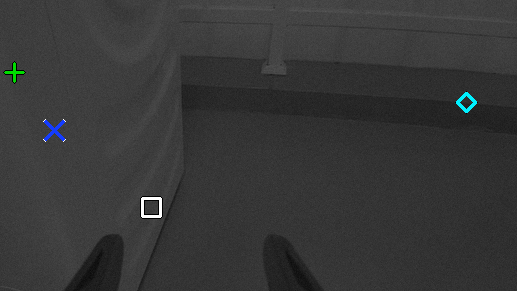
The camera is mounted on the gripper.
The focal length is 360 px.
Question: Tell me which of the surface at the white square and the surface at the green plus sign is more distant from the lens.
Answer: the surface at the white square

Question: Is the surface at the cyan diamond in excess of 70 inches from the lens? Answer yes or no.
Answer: no

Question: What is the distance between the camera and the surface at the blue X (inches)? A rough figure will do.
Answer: 9 inches

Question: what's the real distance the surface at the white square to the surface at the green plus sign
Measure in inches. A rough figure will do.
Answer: 14 inches

